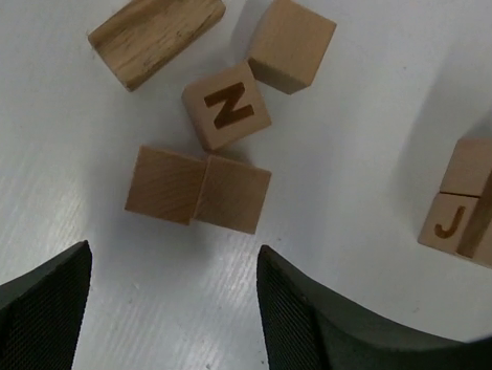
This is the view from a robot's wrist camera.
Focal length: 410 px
grip width for the plain cube (centimetres) = 3.2
range to the plain cube (centimetres) = 17.8
real distance the tower seen at (481, 212) to the long block seen at (156, 23) (centimetres) = 17.3
